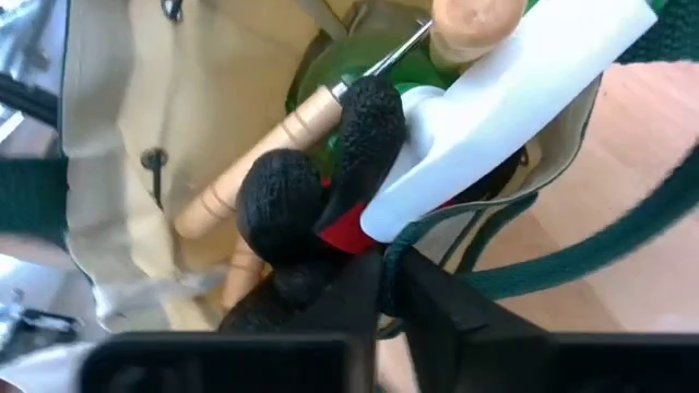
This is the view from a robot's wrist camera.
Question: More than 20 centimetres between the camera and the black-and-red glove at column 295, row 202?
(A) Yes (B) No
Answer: B

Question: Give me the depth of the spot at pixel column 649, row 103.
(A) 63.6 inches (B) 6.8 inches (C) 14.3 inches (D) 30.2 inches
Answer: B

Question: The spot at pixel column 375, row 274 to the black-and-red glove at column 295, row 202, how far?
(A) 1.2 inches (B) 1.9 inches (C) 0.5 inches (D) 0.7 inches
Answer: A

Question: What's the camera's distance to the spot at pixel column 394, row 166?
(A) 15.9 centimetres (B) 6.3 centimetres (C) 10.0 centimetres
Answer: C

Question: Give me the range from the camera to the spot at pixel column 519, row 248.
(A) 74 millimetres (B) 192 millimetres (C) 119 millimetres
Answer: B

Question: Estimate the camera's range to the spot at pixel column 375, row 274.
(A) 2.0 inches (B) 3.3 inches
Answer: B

